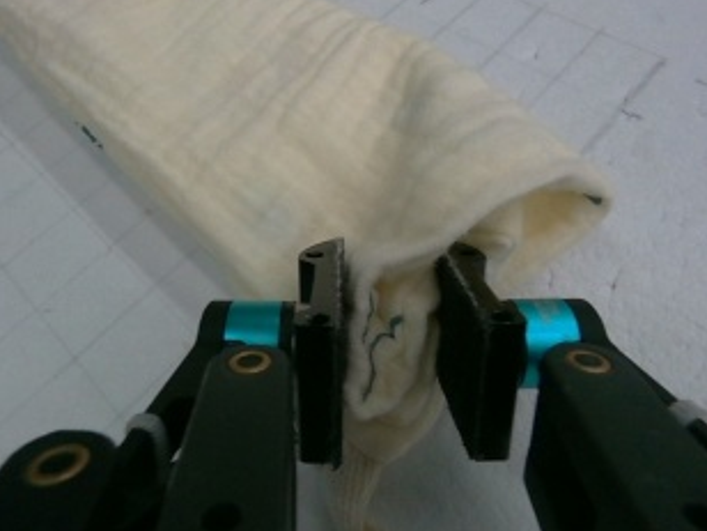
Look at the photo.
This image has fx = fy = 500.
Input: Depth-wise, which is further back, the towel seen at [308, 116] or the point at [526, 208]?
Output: The towel seen at [308, 116]
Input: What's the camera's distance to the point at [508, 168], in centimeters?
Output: 9.5 cm
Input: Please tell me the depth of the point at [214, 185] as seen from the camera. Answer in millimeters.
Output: 116 mm
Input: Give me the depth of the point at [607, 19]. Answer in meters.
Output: 0.153 m
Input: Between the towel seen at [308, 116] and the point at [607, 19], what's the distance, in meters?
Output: 0.099 m
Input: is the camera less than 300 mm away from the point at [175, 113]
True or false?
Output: True
